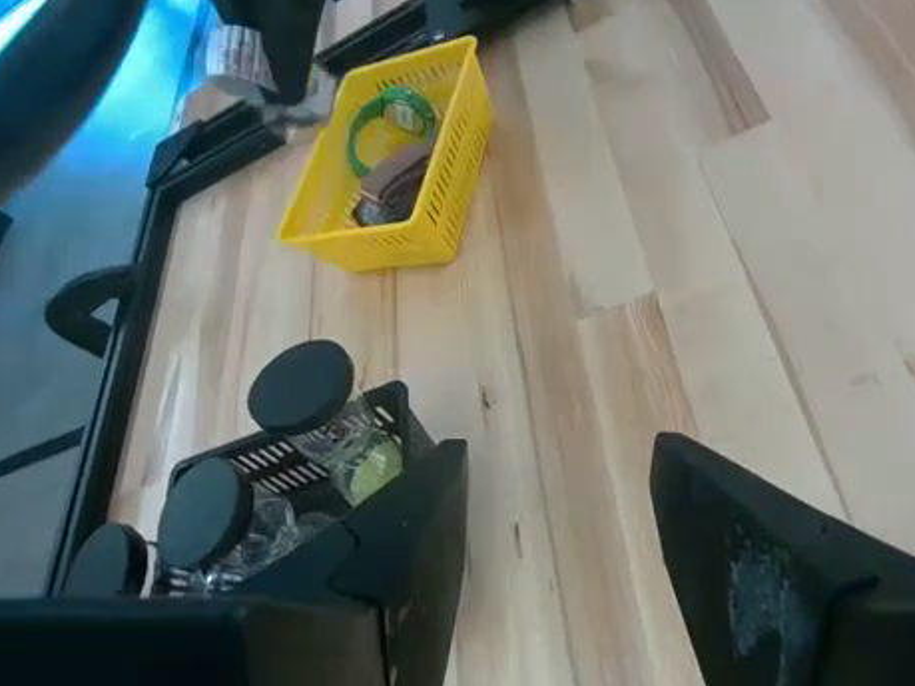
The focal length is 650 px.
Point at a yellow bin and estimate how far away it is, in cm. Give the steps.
Location: (439, 70)
Edges: (355, 270), (449, 42)
Apparent size = √((449 − 355)² + (270 − 42)²) = 247 px
Physical size ≈ 16.3 cm
Distance from the camera = focal length × physical size ÷ apparent size = 650 × 16.3 ÷ 247 = 42.9 cm
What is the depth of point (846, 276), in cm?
29.1
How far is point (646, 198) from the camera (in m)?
0.36
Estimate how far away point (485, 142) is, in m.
0.44
